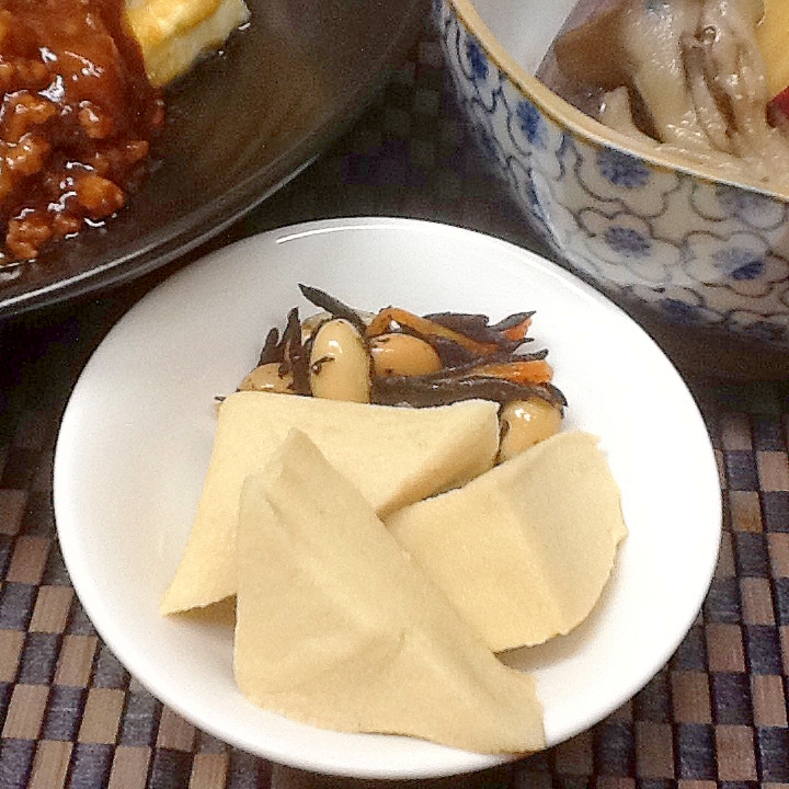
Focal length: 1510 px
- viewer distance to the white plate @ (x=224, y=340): 31.7 cm
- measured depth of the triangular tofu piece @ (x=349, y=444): 28.5 cm
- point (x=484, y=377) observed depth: 30.9 cm
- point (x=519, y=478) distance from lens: 27.8 cm
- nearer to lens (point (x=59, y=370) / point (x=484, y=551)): Point (x=484, y=551)
